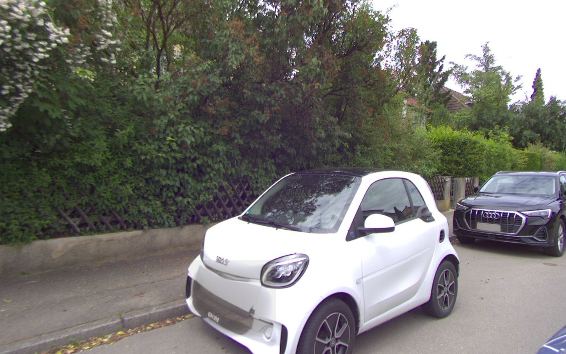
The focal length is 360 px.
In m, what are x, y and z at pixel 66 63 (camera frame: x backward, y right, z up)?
(-3.91, -2.46, 1.23)

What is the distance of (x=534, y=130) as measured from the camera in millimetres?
25750

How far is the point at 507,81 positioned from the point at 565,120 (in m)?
4.60

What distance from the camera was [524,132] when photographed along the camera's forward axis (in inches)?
1042

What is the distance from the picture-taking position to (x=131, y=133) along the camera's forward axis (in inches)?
203

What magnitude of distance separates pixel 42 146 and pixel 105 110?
985mm

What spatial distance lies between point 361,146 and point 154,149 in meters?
5.20

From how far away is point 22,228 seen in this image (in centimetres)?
433

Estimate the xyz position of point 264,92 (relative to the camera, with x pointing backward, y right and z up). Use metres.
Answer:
(-6.34, -0.34, 1.46)

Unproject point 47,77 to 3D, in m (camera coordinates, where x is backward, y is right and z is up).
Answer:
(-3.81, -2.60, 1.06)

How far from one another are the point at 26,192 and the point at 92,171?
799 mm

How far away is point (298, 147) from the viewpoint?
305 inches

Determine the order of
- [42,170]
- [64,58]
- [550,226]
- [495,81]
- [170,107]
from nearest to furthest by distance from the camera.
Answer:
[64,58]
[42,170]
[170,107]
[550,226]
[495,81]

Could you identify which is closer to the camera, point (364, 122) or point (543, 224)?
point (543, 224)

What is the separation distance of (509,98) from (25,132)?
29904 mm

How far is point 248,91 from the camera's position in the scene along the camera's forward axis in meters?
5.55

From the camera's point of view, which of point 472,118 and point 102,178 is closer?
point 102,178

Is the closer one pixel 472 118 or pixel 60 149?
pixel 60 149

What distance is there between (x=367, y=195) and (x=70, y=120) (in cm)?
404

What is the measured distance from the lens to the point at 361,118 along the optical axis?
7.39 metres

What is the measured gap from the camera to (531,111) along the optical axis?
85.1ft

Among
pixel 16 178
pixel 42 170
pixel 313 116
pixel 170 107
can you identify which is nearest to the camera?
pixel 16 178

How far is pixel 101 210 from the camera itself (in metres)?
4.97
